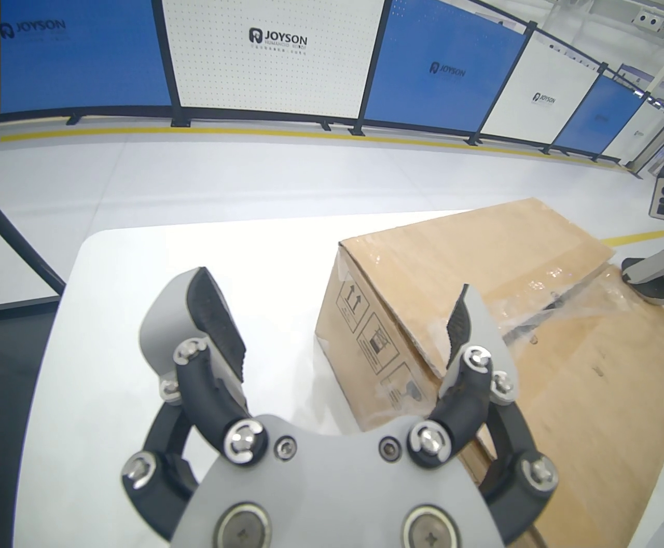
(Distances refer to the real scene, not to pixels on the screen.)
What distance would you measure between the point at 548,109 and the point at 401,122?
1958 mm

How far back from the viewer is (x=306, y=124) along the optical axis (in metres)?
2.207

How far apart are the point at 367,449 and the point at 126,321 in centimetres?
34.2

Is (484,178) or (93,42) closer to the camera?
(93,42)

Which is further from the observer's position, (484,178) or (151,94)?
(484,178)

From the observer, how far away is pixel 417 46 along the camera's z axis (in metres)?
1.897

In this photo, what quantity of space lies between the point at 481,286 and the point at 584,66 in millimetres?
4088

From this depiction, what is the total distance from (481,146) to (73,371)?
359.2cm

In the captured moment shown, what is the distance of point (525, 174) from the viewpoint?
2.558 m

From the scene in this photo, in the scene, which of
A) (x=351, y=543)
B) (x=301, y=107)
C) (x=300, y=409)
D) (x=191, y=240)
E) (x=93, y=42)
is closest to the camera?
(x=351, y=543)

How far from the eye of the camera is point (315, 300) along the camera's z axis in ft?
1.139

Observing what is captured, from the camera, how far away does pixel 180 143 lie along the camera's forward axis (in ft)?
5.502

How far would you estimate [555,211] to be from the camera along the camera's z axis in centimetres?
29.9

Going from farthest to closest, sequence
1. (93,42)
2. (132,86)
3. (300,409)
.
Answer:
(132,86) > (93,42) > (300,409)

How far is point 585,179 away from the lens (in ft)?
9.882

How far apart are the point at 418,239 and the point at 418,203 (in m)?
1.687

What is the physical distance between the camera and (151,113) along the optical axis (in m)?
1.717

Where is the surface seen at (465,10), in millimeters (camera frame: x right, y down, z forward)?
(996, -2084, 1760)

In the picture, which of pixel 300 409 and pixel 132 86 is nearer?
pixel 300 409

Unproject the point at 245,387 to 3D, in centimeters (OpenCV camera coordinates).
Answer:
(-10.0, 12.2, 26.3)

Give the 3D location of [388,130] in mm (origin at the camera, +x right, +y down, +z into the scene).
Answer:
(510, -1456, 2474)

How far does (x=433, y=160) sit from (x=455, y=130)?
2.454ft

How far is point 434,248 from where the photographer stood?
20.0 centimetres
